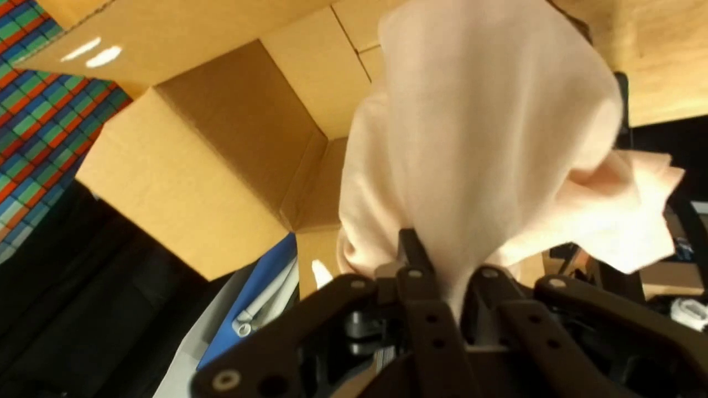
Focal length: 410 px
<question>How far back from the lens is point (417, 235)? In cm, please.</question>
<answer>15.6 cm</answer>
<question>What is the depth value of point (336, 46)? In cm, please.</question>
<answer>48.2 cm</answer>
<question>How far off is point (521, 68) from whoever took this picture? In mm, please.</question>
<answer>138 mm</answer>
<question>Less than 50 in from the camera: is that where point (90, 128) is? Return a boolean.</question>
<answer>true</answer>
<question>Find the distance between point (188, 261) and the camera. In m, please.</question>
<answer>0.453 m</answer>
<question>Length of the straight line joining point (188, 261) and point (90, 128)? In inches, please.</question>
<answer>22.1 in</answer>
